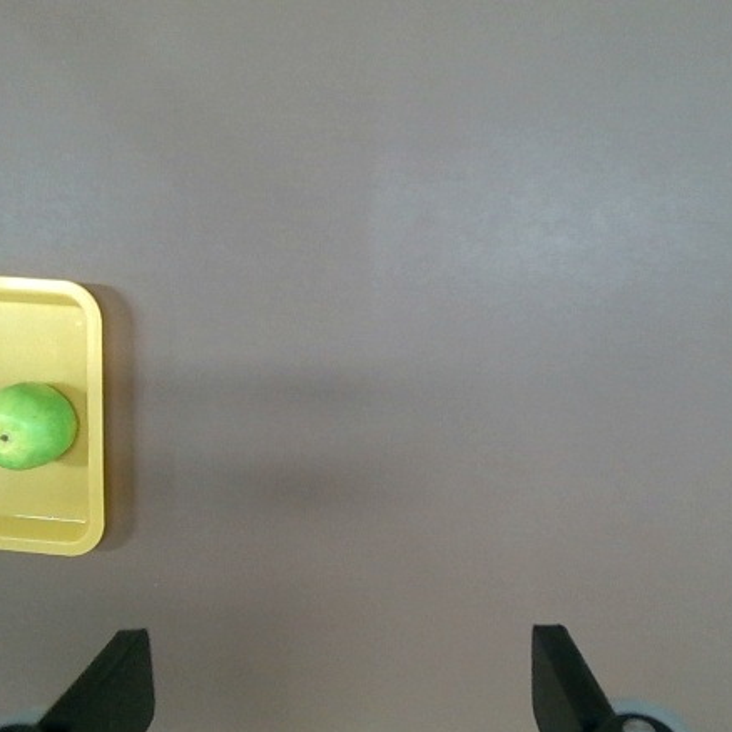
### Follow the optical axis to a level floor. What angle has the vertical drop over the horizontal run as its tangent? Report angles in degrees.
81

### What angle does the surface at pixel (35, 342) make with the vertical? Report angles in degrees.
89

